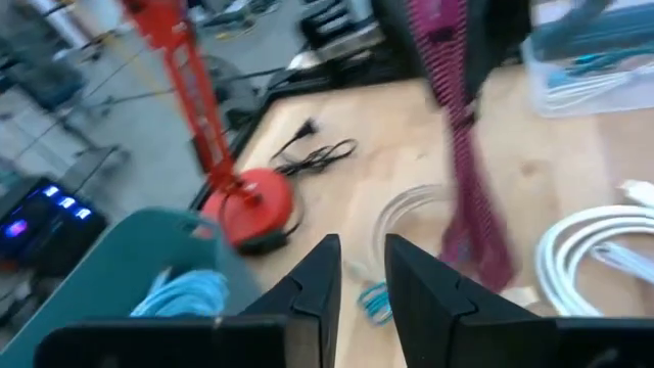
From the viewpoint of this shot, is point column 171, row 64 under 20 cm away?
no
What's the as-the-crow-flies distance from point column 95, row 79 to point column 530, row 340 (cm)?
Estimated: 589.7 cm.
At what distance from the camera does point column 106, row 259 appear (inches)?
15.5 in, roughly.
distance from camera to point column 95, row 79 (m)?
About 4.642 m.
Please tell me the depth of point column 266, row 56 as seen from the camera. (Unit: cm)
That's 321.0 cm.
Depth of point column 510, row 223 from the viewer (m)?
About 0.345 m from the camera.
